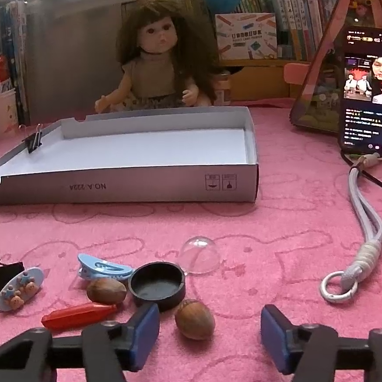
- The nut at (x=195, y=318) width (inches)? Reply in plain English.
- For the nut at (x=195, y=318), the width is 0.8 inches.
- In this picture, how far from the camera is the nut at (x=195, y=318) (inches)? Reply in plain English.
- The nut at (x=195, y=318) lies at roughly 6.3 inches from the camera.
- The nut at (x=195, y=318) is how far from the blue clip at (x=103, y=268) (inches)? Reply in plain English.
- A straight line from the blue clip at (x=103, y=268) to the nut at (x=195, y=318) would be 3.0 inches long.
